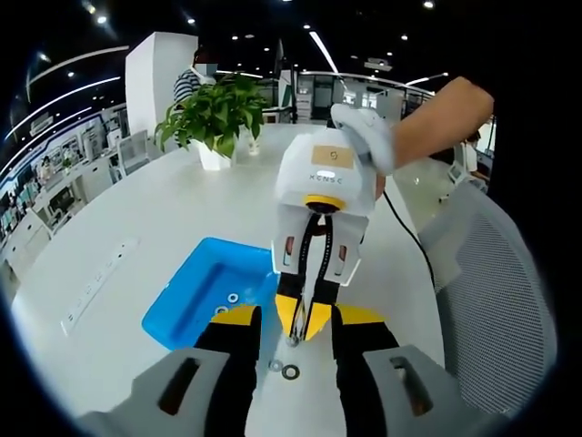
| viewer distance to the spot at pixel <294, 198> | 0.131 metres |
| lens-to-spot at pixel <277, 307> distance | 0.166 metres |
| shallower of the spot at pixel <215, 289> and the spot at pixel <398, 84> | The spot at pixel <215, 289> |
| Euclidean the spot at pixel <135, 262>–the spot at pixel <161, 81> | 3.146 metres |
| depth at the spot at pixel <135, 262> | 0.270 metres |
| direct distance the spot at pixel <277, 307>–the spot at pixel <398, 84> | 6.617 metres |
